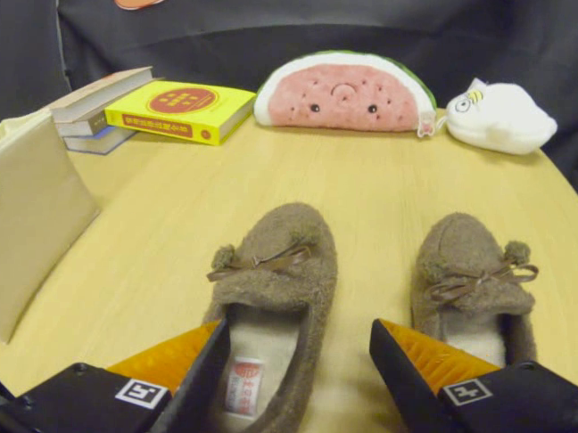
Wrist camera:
range to pixel (x=319, y=150) - 44 centimeters
range to pixel (x=362, y=351) - 20 centimeters
range to pixel (x=484, y=54) - 49 centimeters
range to pixel (x=255, y=198) - 36 centimeters
range to pixel (x=391, y=249) - 28 centimeters
